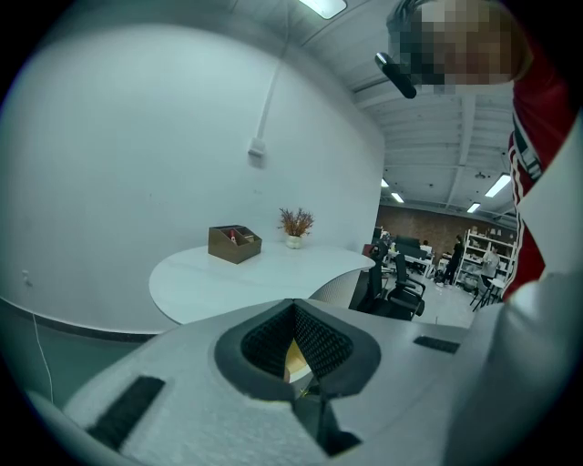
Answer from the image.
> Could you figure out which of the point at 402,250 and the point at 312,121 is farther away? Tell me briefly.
The point at 402,250 is deeper.
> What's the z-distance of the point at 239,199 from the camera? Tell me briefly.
The point at 239,199 sits about 76.0 cm away.
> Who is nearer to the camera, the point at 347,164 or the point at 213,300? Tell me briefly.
It's the point at 213,300.
